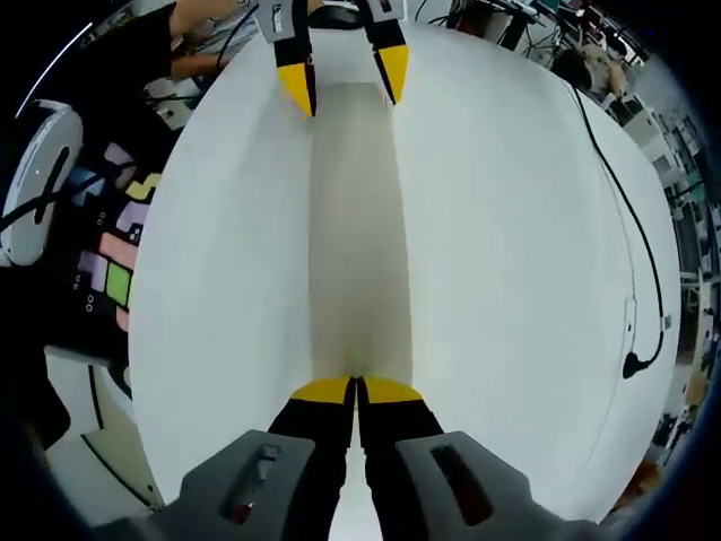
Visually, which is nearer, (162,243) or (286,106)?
(162,243)

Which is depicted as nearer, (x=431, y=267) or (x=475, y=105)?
(x=431, y=267)

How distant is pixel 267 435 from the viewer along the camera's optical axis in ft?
0.18

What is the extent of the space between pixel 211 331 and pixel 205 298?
0.03m

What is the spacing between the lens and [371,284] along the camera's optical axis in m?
0.13

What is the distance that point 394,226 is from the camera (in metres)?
0.14

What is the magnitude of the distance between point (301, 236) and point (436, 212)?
9.9 centimetres

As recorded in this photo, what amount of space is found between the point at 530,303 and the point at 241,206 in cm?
24.1

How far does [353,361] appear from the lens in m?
0.12

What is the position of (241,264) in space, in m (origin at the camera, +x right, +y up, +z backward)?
(-0.086, 0.004, -0.157)

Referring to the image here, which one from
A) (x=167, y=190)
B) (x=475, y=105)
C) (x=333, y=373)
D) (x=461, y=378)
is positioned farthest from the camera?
(x=475, y=105)

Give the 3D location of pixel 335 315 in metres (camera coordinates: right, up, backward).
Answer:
(-0.014, -0.025, -0.128)

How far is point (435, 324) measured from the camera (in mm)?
153

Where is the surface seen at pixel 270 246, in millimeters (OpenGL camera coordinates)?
(-63, 17, -159)

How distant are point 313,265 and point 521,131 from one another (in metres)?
0.26

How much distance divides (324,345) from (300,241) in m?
0.07

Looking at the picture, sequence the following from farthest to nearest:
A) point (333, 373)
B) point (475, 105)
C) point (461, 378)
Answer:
point (475, 105) > point (461, 378) > point (333, 373)

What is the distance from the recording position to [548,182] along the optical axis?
0.17 meters

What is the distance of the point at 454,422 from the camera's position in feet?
0.46

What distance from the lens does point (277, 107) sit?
0.598 feet

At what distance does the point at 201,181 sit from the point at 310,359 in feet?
0.58

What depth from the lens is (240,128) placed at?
0.585 ft
